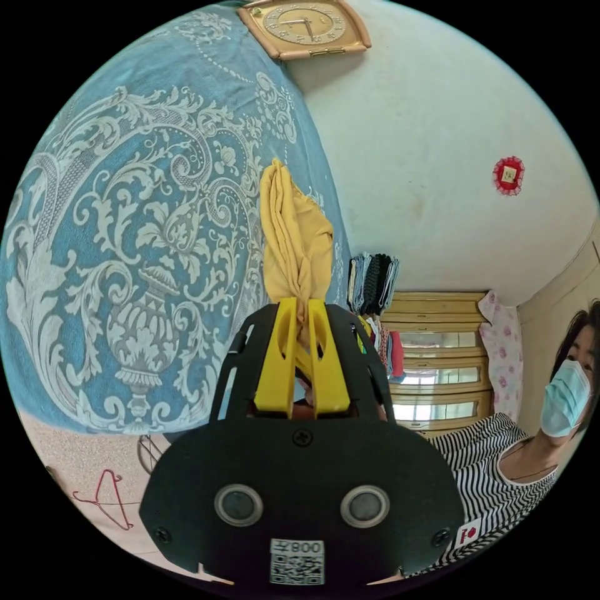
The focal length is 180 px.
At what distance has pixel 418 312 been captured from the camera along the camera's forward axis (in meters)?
1.706

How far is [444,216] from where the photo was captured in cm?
84.3

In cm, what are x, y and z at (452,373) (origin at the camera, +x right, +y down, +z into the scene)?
(159.6, 73.6, 137.0)

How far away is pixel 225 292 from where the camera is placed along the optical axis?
21.6cm

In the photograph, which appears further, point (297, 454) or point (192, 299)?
point (192, 299)

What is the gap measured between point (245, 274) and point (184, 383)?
0.170 metres

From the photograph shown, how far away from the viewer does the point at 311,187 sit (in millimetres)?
517

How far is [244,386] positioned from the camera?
0.066m

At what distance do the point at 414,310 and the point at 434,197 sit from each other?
4.237 feet

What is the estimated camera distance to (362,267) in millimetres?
1253

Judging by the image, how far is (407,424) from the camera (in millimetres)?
1376

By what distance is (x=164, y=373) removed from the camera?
0.421 ft

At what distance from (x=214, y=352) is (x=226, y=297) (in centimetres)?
7.3

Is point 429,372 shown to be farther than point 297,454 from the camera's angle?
Yes

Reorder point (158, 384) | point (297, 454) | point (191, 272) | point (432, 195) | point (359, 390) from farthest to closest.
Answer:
point (432, 195), point (191, 272), point (158, 384), point (359, 390), point (297, 454)

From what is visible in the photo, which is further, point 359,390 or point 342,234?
point 342,234

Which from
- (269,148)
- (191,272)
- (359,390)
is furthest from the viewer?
(269,148)

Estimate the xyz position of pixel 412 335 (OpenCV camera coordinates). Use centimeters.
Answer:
(119.4, 34.4, 167.6)

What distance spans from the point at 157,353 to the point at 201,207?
16.6 centimetres

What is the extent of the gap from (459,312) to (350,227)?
5.304ft

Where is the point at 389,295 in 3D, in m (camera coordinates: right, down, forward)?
(0.609, -0.064, 1.158)

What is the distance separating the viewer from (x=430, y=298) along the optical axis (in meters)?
1.703

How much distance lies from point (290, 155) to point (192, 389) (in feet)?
1.779
